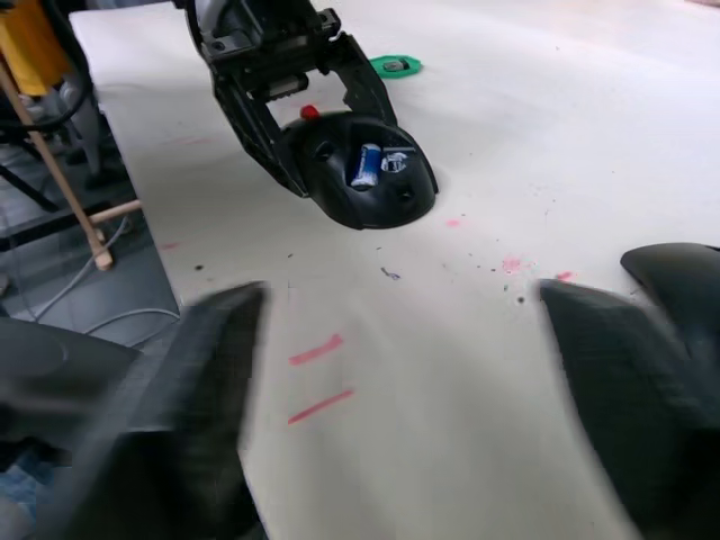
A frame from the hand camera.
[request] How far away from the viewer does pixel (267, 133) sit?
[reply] About 21.8 centimetres.
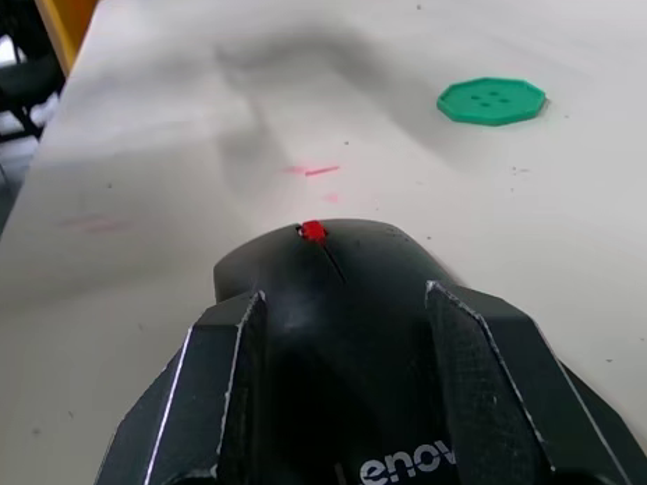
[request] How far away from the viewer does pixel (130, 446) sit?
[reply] About 6.0 centimetres.
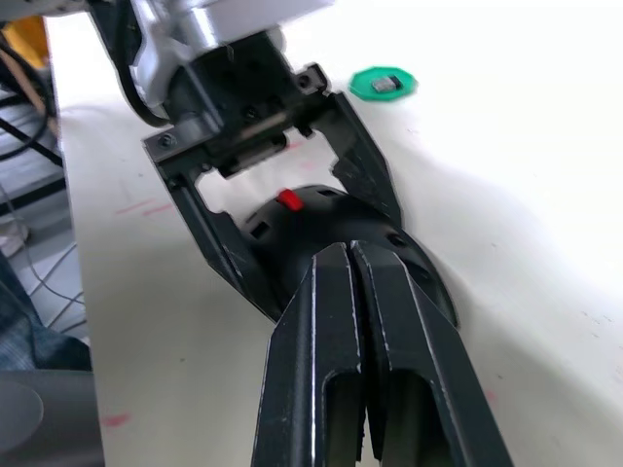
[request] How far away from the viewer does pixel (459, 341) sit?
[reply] About 6.2 centimetres.
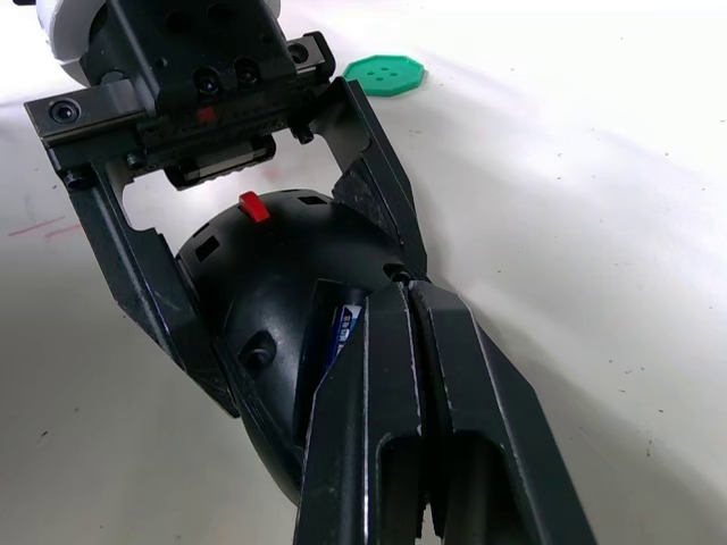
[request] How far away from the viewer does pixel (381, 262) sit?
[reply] About 12.4 centimetres.
